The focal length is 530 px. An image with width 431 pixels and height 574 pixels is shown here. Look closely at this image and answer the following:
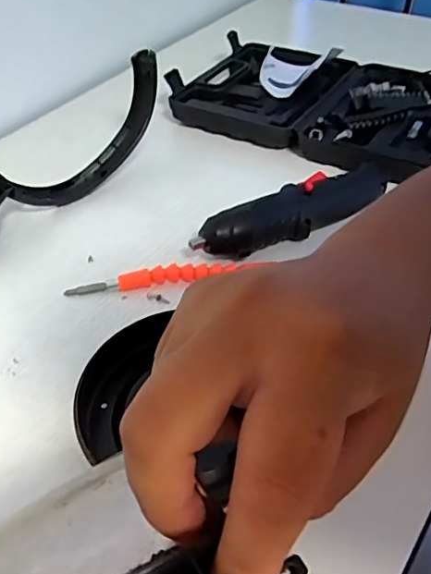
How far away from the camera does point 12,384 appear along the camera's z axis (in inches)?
15.44

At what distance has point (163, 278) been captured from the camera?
0.462 meters

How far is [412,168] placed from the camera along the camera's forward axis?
551 millimetres

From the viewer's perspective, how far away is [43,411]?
373 mm

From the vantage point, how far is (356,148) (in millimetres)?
579

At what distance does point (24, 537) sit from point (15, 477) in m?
0.183

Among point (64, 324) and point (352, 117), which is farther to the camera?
point (352, 117)

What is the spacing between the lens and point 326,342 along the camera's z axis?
12.9cm

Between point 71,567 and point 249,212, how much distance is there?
35.9 cm

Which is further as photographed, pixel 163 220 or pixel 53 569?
pixel 163 220

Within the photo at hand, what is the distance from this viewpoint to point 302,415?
0.403ft

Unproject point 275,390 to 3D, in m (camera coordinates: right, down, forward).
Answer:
(0.014, 0.025, 0.128)

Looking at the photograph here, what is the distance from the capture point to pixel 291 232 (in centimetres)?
49.7

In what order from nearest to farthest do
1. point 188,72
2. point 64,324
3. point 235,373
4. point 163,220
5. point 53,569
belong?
point 235,373, point 53,569, point 64,324, point 163,220, point 188,72

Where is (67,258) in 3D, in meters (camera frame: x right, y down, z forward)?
(-0.141, -0.027, 0.496)

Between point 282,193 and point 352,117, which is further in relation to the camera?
point 352,117

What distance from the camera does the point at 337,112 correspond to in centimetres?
64.1

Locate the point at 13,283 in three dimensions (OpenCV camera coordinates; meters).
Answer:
(-0.187, -0.003, 0.477)

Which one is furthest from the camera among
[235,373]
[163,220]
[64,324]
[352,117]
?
[352,117]

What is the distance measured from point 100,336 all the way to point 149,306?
5.0 cm

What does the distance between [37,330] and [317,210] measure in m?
0.274

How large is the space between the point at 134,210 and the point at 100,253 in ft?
0.308

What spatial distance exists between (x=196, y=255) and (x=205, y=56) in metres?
0.558
